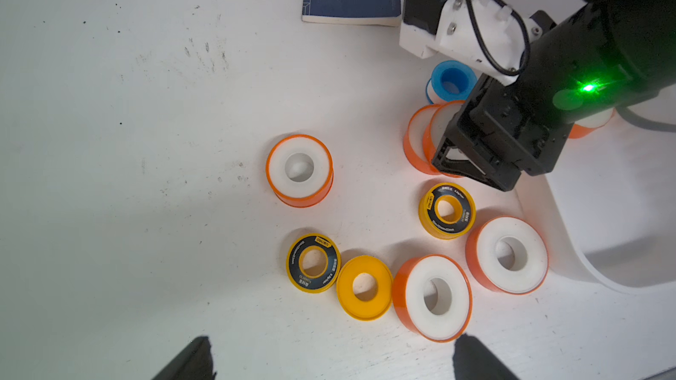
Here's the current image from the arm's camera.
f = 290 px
**Question:** Would the orange-rimmed roll at pixel (300, 163) have to shift left in the image to move horizontally toward the outermost orange roll at pixel (516, 274)?
**Answer:** no

**Question:** If a grasp were aimed at the exact centre of this view, on which side of the outermost orange roll at pixel (516, 274) would the gripper close, left or right?
**Answer:** left

